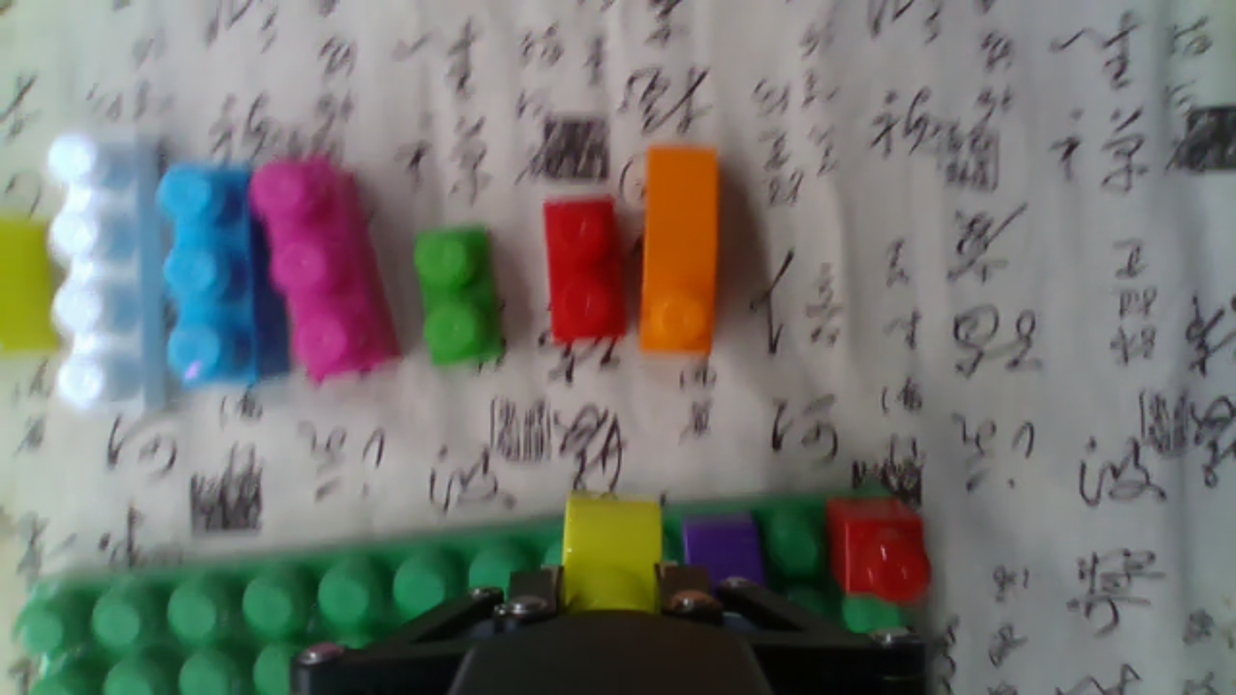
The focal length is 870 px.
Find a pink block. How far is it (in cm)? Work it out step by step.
Position in the image: (302, 194)
Opposite edges: (294, 161), (350, 372)
Size in the image = sqrt((350 - 294)^2 + (372 - 161)^2) = 218 px
Physical size: about 8.7 cm
Depth = focal length * physical size / size in the image = 870 * 8.7 / 218 = 34.7 cm
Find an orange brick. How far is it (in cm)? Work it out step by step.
Position in the image: (680, 205)
Opposite edges: (643, 248), (716, 251)
Size in the image = sqrt((716 - 643)^2 + (251 - 248)^2) = 73 px
Physical size: about 3.1 cm
Depth = focal length * physical size / size in the image = 870 * 3.1 / 73 = 36.9 cm
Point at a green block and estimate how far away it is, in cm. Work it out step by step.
Position in the image: (452, 257)
Opposite edges: (448, 228), (466, 362)
Size in the image = sqrt((466 - 448)^2 + (362 - 228)^2) = 135 px
Physical size: about 5.8 cm
Depth = focal length * physical size / size in the image = 870 * 5.8 / 135 = 37.4 cm
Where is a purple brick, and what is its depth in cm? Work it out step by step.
Position in the image: (719, 537)
Opposite edges: (685, 554), (759, 548)
Size in the image = sqrt((759 - 685)^2 + (554 - 548)^2) = 74 px
Physical size: about 3.1 cm
Depth = focal length * physical size / size in the image = 870 * 3.1 / 74 = 36.4 cm
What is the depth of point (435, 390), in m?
0.405
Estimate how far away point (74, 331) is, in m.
0.366
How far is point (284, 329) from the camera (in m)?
0.395
